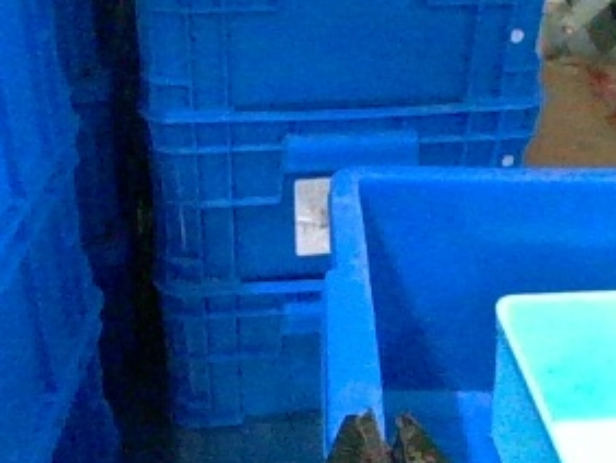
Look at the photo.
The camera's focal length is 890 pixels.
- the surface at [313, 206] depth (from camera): 71.0 cm
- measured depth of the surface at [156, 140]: 66.8 cm
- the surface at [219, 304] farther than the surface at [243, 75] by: 10.1 cm
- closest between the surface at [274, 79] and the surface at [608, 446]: the surface at [608, 446]
